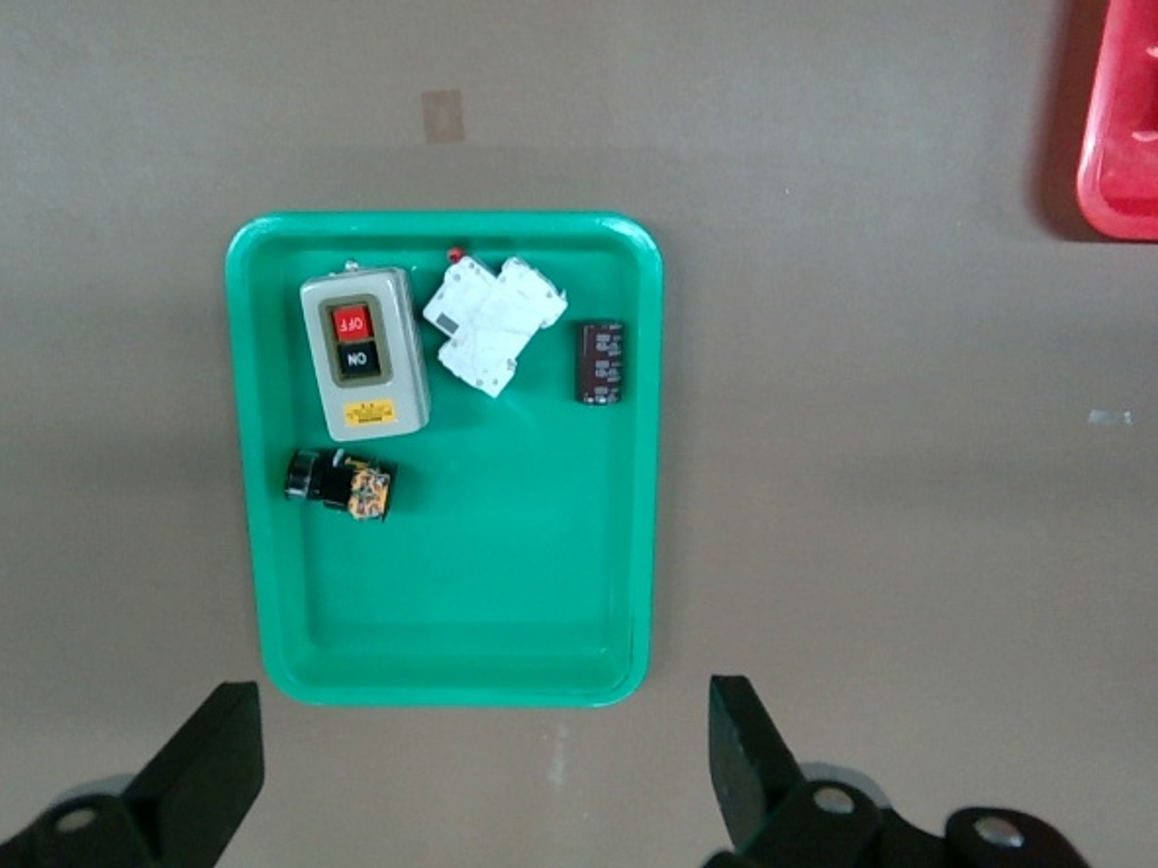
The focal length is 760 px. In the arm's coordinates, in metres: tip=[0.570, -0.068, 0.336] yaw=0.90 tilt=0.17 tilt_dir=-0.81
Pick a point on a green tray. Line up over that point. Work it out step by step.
Green tray: pixel (498, 588)
Where the gripper would land: (533, 368)
Gap right in the image ≈ -0.027 m
Gap up in the image ≈ -0.157 m
Image right, in the arm's axes = (cos(yaw), sin(yaw)) = (cos(0.90), sin(0.90)) = (0.622, 0.783)
Image up, in the arm's axes = (-sin(yaw), cos(yaw)) = (-0.783, 0.622)
Move = gap right × image right + gap up × image up = -0.027 × (0.622, 0.783) + (-0.157) × (-0.783, 0.622) = (0.106, -0.119) m
New position = tip + move = (0.570, -0.068) + (0.106, -0.119) = (0.676, -0.187) m
Length of the move = √(0.106² + (-0.119)²) = 0.159 m
Already lined up (within 0.02 m)? 0.159 ≥ 0.02, so no
